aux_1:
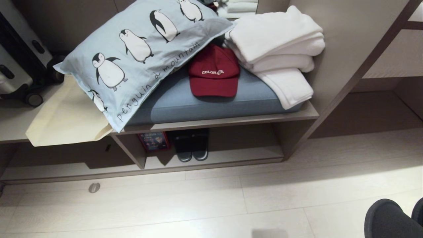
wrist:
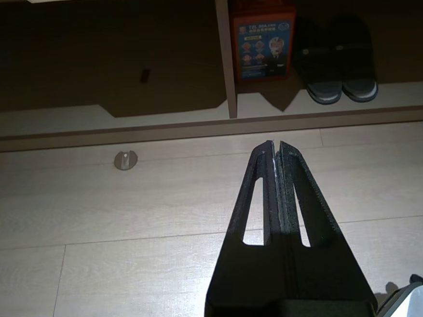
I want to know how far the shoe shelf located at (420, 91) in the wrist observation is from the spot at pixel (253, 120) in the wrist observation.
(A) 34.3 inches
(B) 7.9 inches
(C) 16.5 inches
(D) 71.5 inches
(C)
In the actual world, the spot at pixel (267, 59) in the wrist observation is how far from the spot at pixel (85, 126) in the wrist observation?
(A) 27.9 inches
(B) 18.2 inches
(B)
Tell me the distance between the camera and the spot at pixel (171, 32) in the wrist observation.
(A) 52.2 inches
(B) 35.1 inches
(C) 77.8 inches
(B)
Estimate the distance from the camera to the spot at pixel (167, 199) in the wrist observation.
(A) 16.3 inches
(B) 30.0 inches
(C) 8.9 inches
(B)
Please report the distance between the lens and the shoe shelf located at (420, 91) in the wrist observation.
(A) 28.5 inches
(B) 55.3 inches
(A)
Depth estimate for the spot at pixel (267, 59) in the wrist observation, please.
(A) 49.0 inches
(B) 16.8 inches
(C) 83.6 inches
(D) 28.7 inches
(D)
